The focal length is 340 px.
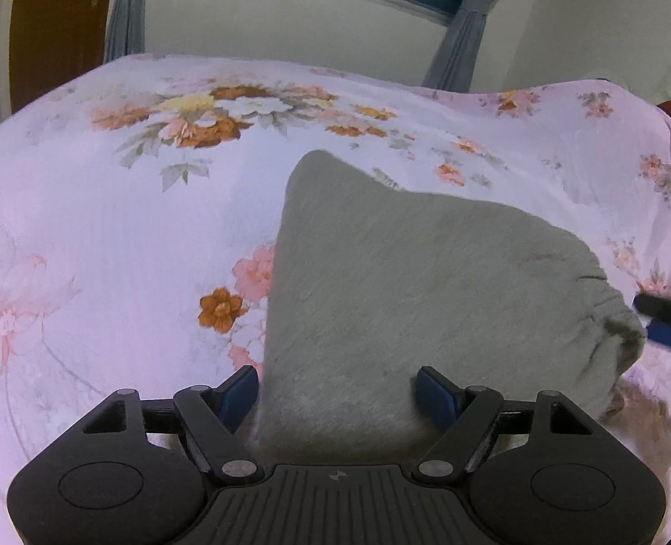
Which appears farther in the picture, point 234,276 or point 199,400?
point 234,276

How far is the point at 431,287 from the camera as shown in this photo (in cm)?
17.9

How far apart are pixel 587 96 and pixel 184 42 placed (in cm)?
184.0

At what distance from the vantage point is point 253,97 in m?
0.56

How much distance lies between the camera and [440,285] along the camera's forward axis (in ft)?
0.59

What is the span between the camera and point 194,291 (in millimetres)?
205

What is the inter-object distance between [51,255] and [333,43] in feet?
6.04

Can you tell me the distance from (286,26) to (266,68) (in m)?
0.94

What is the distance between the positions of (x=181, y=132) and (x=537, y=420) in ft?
1.54

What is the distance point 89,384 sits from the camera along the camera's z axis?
0.442 ft

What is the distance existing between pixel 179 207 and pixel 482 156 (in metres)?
0.56

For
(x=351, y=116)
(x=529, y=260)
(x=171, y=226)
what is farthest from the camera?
(x=351, y=116)

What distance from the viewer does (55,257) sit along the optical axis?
0.635 ft

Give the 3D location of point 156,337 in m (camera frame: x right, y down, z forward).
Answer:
(-0.103, 0.036, 0.171)

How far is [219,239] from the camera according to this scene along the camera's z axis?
250 millimetres

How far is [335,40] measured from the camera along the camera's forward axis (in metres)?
1.52

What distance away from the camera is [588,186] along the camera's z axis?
0.57 meters

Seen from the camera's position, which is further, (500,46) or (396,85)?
(500,46)

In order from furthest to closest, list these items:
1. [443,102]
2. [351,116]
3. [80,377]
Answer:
[443,102]
[351,116]
[80,377]

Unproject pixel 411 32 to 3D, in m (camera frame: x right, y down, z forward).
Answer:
(0.428, -1.383, 1.523)

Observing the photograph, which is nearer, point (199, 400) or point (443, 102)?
point (199, 400)

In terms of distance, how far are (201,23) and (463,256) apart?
1922 mm

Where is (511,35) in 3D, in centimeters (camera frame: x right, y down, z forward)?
(108.3, -150.9, 148.0)
